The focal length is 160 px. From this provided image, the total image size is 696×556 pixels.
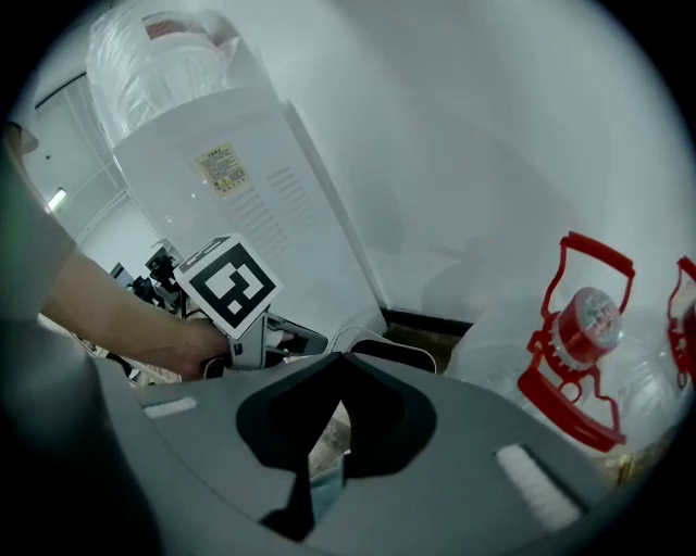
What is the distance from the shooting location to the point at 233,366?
0.370 ft

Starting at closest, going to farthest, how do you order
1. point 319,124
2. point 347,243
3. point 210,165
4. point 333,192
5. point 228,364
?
point 228,364, point 210,165, point 319,124, point 333,192, point 347,243

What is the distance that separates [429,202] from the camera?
0.856 feet

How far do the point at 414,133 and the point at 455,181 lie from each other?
9.7 centimetres

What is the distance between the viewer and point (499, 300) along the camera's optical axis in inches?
12.49

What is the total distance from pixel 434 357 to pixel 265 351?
0.579m

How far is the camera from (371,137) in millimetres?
220

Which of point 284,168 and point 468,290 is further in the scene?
point 468,290

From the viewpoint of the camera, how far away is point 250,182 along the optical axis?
20.5cm

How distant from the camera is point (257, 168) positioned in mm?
207

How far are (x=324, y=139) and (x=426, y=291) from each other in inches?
17.29

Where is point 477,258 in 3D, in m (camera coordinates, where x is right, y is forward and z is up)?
(0.264, 0.286, 0.035)

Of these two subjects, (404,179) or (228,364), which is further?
(404,179)

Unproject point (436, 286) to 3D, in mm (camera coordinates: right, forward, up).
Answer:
(231, 402, -26)

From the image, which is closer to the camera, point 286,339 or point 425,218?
point 286,339

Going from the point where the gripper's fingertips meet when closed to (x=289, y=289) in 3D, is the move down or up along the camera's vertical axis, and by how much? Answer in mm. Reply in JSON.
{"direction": "up", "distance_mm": 29}

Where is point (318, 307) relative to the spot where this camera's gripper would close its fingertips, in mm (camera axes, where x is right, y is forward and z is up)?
(-60, 247, -17)

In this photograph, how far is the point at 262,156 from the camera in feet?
0.681

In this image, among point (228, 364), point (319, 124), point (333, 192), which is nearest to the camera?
point (228, 364)

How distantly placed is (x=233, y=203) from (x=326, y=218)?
18.0 cm

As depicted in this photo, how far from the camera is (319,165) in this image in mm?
295

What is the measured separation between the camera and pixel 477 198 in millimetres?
210

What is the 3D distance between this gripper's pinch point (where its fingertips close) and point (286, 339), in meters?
0.084

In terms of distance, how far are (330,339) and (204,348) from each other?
0.323 metres

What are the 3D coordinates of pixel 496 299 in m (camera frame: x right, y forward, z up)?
(0.362, 0.322, -0.057)

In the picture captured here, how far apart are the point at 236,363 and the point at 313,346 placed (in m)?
0.095

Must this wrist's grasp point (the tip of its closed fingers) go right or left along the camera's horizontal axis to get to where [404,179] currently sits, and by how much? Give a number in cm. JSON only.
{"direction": "right", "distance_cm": 10.2}
